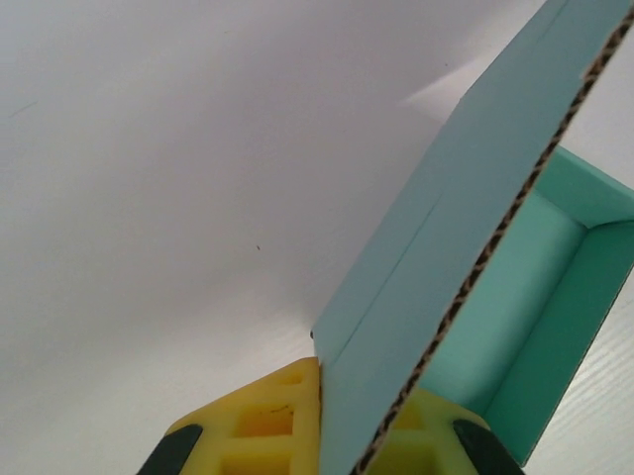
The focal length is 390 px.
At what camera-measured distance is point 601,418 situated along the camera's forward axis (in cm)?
21.7

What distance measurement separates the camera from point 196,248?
227mm

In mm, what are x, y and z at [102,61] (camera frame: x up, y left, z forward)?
(111, 134, 243)

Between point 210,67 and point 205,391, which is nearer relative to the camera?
point 205,391

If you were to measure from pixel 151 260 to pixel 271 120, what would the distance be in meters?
0.111

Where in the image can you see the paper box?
[436, 257]

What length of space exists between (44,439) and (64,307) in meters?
0.071

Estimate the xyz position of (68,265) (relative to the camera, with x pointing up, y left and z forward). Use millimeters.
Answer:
(-16, 142, 223)

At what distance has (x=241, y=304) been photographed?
0.223m

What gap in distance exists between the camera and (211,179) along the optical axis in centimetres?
23.4

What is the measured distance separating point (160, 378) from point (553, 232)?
9.44 inches

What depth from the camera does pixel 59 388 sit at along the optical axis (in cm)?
21.3

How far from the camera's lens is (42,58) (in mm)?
243

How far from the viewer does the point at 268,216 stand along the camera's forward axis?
23.1cm

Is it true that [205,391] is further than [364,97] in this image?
No

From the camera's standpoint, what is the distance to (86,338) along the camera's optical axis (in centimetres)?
21.7
